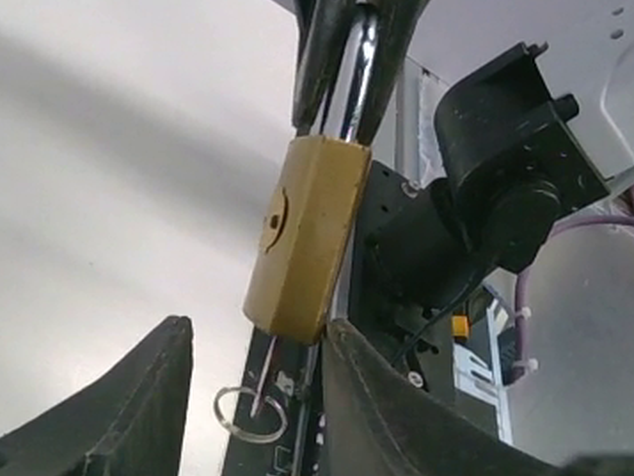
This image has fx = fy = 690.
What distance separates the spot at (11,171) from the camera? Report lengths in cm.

~32.2 centimetres.

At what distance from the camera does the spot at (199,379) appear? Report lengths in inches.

~12.4 inches.

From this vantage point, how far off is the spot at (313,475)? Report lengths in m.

~0.317 metres.

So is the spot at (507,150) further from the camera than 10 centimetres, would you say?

Yep.

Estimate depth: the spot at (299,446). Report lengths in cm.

~34.0 centimetres.

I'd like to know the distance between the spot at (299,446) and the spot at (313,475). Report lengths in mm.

~25 millimetres.

